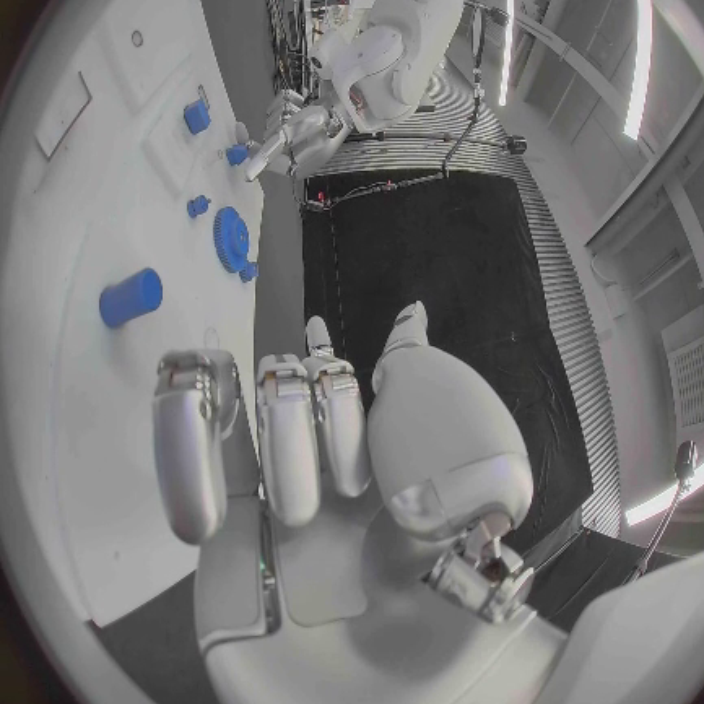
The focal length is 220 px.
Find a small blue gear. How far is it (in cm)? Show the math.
Pixel: (231, 234)
Edge pixels: (230, 207), (230, 272)
Apparent span = 272 − 207 = 65 px
Physical span ≈ 6.1 cm
Distance from the camera = focal length × physical span / apparent span = 220 × 6.1 / 65 = 20.6 cm
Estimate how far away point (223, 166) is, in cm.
19.3
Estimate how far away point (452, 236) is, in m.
1.064
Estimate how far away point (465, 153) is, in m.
1.265
